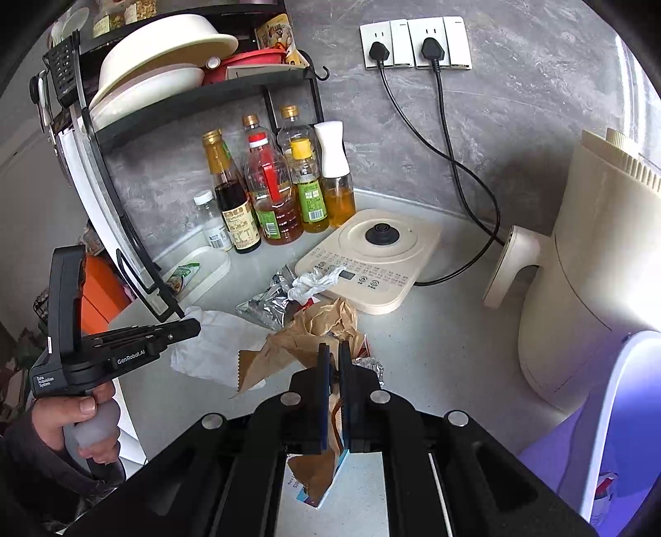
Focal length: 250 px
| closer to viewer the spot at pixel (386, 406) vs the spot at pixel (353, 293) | spot at pixel (386, 406) |
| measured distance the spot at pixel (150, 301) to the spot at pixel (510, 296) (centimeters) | 59.7 |
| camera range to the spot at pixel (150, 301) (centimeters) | 38.8 |
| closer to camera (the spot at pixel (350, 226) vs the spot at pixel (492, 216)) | spot at pixel (492, 216) |
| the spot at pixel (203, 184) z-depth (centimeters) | 45.9 |
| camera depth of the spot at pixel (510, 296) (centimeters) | 29.5 |
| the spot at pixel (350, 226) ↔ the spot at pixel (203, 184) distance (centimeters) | 32.0 |
